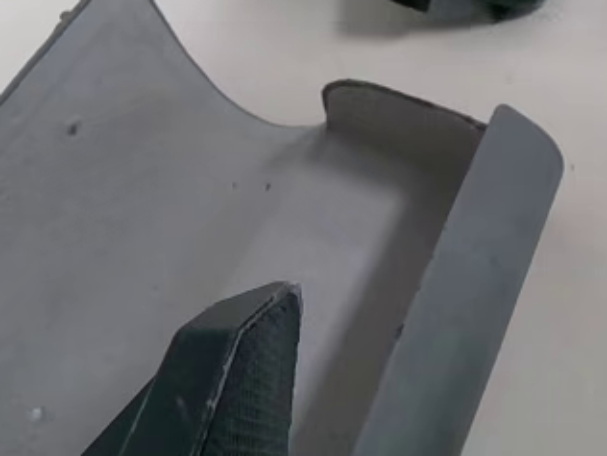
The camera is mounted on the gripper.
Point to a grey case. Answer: (85, 278)
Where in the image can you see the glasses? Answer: no glasses in this image
